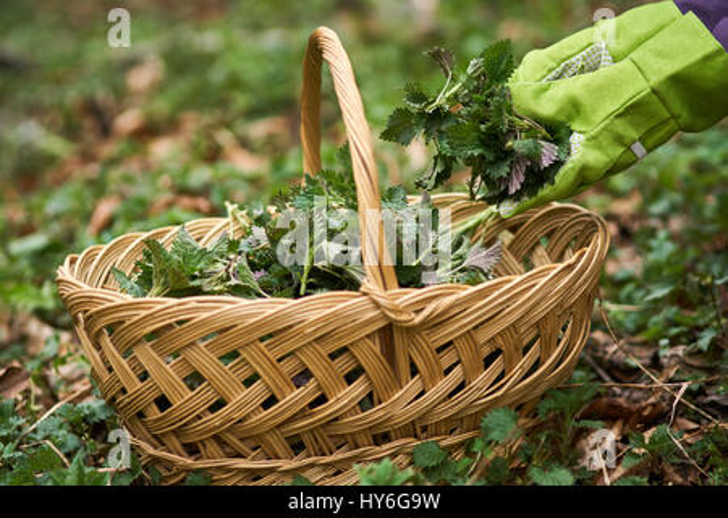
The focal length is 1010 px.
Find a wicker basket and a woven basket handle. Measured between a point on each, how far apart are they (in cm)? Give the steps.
Wicker basket: pixel (334, 339), depth ≈ 71.6 cm
Woven basket handle: pixel (356, 144), depth ≈ 72.8 cm
Difference in the image plane ≈ 13.9 cm
Depth difference = 72.8 - 71.6 = 1.2 cm
Total distance = √(difference in the image plane² + depth difference²) = √(13.9² + 1.2²) = 14.0 cm
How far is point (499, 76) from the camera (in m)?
0.806
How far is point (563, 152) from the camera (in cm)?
80.4
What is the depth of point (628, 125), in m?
0.791
